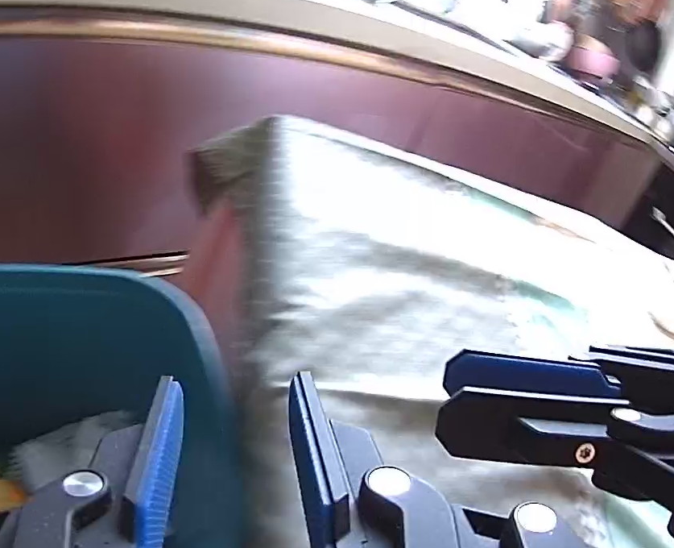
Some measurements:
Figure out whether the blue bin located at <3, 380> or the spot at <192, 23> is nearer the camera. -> blue bin located at <3, 380>
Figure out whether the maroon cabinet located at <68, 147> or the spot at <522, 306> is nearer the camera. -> spot at <522, 306>
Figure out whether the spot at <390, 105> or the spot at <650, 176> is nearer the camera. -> spot at <390, 105>
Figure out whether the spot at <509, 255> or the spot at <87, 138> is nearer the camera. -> spot at <509, 255>
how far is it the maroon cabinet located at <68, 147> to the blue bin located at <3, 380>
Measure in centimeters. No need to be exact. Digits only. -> 28
